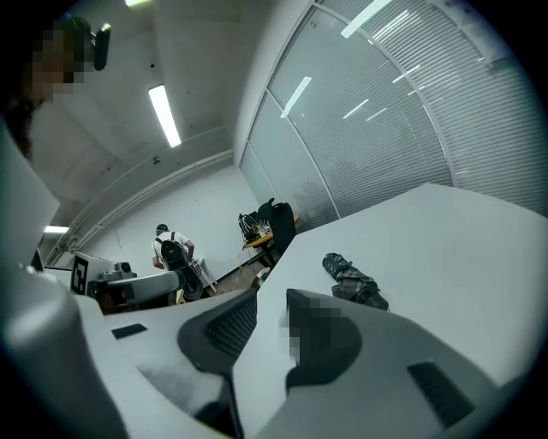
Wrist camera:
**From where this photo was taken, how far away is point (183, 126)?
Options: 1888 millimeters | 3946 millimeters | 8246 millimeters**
1888 millimeters

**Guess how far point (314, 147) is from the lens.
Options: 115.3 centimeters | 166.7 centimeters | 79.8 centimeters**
115.3 centimeters

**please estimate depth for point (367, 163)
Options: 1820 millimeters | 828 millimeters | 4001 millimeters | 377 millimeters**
828 millimeters

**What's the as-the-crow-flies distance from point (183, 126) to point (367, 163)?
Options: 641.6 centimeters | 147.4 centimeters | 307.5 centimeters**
307.5 centimeters

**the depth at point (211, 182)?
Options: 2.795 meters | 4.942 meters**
2.795 meters

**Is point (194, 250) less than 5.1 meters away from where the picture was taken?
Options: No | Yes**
Yes

